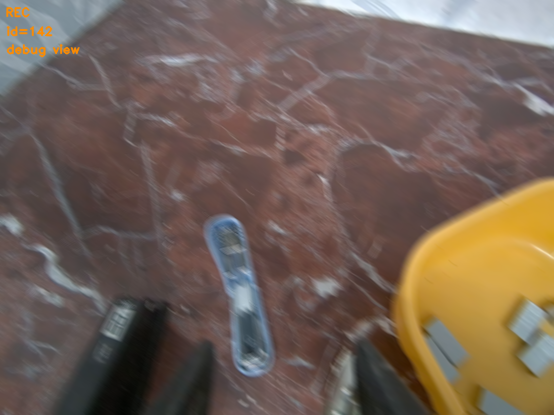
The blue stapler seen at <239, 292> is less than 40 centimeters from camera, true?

yes

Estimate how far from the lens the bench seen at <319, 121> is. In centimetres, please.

28.6 centimeters

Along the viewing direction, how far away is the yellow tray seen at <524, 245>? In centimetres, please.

19.4 centimeters

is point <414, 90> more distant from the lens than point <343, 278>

yes

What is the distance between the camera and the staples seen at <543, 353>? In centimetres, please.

16.0 centimeters

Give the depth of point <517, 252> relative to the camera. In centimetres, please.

19.5 centimeters

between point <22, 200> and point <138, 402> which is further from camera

point <22, 200>

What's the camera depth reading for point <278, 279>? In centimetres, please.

21.2 centimeters

